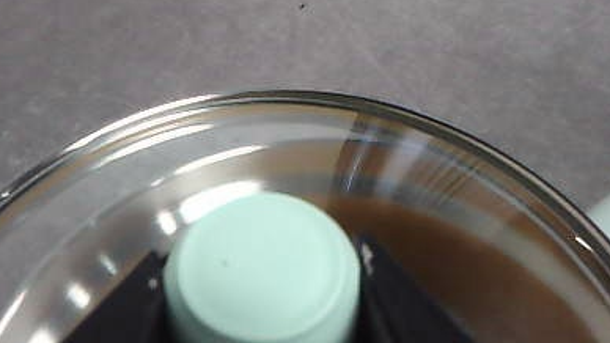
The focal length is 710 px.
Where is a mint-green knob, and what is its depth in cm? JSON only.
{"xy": [263, 272], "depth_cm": 10.0}
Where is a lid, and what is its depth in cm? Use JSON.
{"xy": [491, 241], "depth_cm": 16.2}
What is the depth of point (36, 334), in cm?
16.2
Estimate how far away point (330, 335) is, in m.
0.096
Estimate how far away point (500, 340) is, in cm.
15.3
